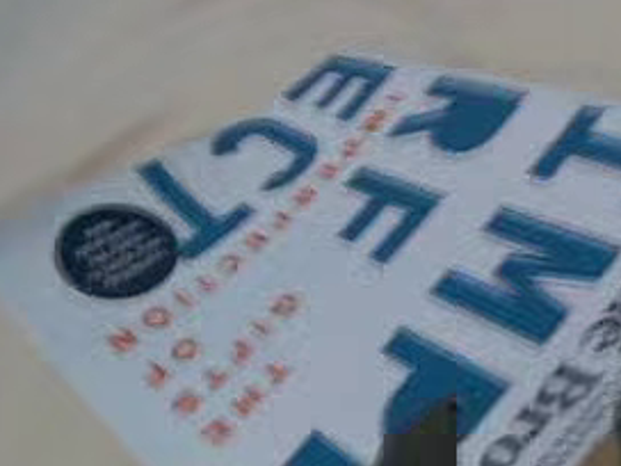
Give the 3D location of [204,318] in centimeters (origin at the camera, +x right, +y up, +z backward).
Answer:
(-2.6, -2.2, -24.0)

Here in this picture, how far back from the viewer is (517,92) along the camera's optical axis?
239mm

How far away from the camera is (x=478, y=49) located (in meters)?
0.268

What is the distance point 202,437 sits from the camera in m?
0.214

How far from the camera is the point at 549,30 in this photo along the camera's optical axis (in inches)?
9.80

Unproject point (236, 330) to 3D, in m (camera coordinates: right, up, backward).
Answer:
(-0.018, -0.024, -0.231)

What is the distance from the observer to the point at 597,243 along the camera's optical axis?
18.5cm

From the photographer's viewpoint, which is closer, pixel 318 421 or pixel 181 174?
pixel 318 421

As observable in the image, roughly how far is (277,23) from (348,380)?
21.0cm

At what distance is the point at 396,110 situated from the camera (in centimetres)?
26.3

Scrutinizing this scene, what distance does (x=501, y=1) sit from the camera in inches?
10.74

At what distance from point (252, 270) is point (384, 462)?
0.520 feet

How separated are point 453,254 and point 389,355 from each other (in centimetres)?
2.8

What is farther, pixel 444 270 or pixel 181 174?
pixel 181 174

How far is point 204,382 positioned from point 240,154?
0.084 metres

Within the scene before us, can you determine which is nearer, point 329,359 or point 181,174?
point 329,359

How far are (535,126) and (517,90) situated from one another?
0.019 m

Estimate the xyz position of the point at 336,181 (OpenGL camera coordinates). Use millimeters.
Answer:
(8, 13, -253)

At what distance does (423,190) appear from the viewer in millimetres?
231

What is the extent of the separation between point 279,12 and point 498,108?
16.4cm

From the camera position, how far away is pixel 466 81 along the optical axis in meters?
0.256

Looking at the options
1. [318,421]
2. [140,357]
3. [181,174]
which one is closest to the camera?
[318,421]

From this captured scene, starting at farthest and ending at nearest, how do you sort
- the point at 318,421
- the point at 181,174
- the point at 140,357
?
the point at 181,174
the point at 140,357
the point at 318,421
